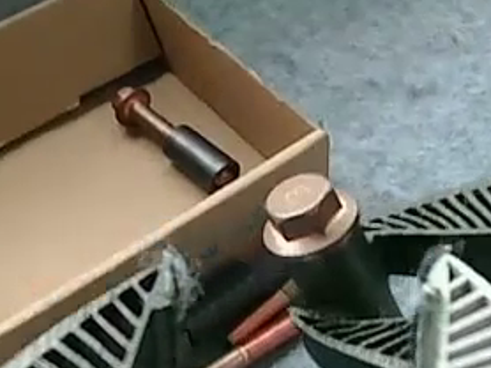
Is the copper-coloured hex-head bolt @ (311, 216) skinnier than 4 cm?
yep

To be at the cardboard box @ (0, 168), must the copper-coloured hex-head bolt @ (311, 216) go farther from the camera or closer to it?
farther

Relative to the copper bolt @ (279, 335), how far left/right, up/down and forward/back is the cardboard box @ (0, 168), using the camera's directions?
left by 12.6 cm, up by 6.1 cm and forward by 7.9 cm

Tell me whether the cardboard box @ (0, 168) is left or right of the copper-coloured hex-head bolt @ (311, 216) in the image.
left

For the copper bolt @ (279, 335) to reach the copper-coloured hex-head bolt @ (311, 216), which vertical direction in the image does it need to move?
up

